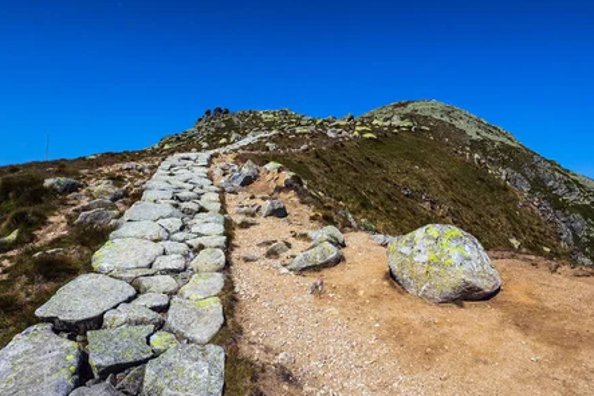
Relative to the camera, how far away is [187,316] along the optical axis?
9137 mm

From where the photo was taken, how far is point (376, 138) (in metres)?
58.8

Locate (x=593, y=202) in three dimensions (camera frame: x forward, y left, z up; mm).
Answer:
(72088, -61033, -790)

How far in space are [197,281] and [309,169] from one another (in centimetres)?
2295

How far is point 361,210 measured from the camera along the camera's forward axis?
3158 centimetres

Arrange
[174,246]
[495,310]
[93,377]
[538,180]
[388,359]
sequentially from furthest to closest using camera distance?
[538,180], [174,246], [495,310], [388,359], [93,377]

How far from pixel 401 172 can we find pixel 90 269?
147ft

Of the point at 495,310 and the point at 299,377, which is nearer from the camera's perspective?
the point at 299,377

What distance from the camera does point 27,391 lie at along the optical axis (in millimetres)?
6242

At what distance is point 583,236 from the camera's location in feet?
203

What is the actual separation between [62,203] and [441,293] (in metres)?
18.5

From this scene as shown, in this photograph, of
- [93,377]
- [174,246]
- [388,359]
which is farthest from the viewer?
[174,246]

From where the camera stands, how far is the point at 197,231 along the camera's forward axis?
14841 millimetres

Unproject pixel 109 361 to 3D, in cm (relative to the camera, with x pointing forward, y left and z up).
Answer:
(708, 369, -321)

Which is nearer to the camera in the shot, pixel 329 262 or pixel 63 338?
pixel 63 338

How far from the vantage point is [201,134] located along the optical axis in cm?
7151

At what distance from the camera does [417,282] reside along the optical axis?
37.4 ft

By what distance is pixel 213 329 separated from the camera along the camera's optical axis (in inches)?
349

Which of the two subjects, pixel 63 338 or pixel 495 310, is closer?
pixel 63 338

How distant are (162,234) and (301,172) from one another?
18.5 m

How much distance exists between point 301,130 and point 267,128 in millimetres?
16228

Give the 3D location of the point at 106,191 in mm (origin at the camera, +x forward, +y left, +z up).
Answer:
(20443, 10912, 399)

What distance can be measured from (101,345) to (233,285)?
4.46 metres
